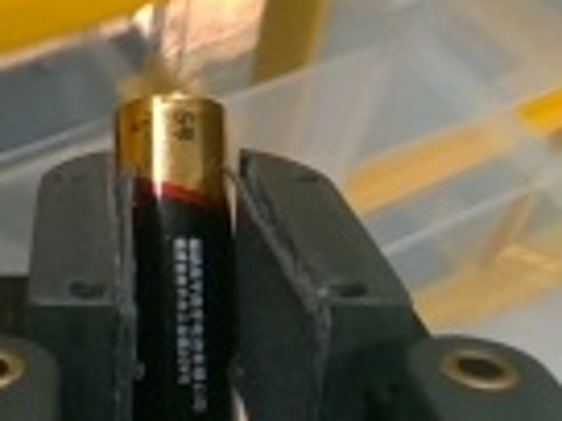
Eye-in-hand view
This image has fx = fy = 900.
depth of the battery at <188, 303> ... 9.7 cm
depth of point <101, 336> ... 7.6 cm
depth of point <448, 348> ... 7.8 cm
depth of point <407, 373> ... 7.4 cm
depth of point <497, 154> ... 15.9 cm
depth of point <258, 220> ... 9.4 cm
